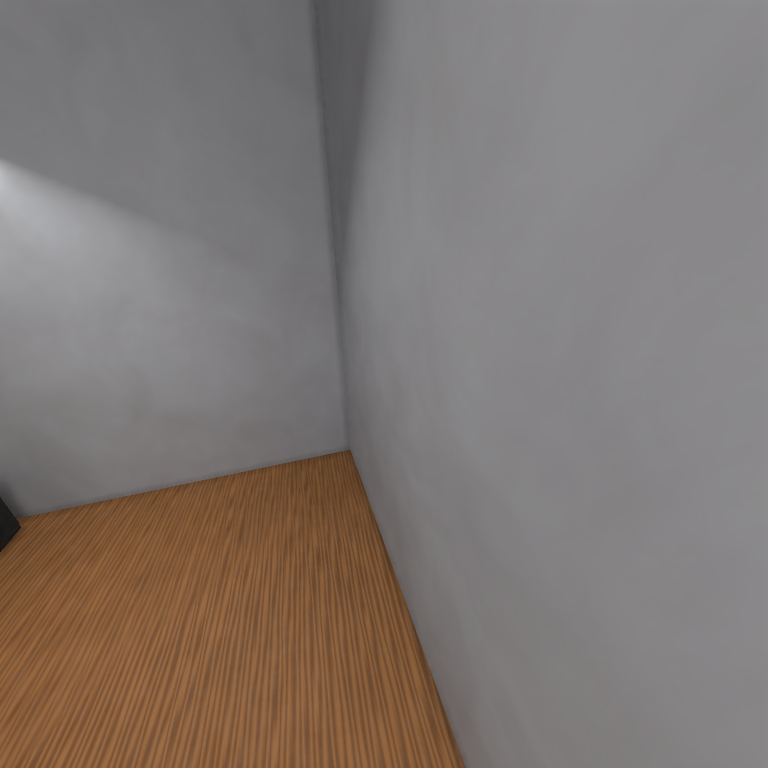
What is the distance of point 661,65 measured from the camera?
0.255 meters

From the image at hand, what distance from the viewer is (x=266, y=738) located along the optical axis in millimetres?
1027

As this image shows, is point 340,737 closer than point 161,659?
Yes

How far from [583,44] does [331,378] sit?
75.19 inches

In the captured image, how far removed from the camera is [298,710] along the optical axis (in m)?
1.086

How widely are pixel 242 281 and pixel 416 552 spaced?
158.2 centimetres

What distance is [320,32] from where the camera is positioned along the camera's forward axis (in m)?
1.338

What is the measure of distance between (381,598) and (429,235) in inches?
58.46

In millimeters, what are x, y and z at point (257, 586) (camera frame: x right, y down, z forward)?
(-593, 949, 1474)

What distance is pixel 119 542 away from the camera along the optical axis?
1704 millimetres

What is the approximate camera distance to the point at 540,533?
0.478 m

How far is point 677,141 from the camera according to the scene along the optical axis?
252mm

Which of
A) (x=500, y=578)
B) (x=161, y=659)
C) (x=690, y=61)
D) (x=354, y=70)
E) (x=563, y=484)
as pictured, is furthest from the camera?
(x=161, y=659)

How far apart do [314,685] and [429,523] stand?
807 mm

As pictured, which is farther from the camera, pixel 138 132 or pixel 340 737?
pixel 138 132

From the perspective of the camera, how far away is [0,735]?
1046 millimetres

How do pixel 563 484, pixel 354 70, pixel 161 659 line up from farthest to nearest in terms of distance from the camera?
pixel 161 659, pixel 354 70, pixel 563 484

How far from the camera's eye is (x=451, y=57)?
51.3 cm

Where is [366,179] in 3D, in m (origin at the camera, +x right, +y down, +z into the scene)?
(-0.058, -0.673, 1.035)

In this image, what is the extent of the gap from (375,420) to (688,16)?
130.6 cm

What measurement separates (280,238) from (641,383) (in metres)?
1.786

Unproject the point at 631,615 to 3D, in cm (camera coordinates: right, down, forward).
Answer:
(27.8, 26.0, 35.3)

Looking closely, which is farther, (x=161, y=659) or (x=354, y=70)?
(x=161, y=659)
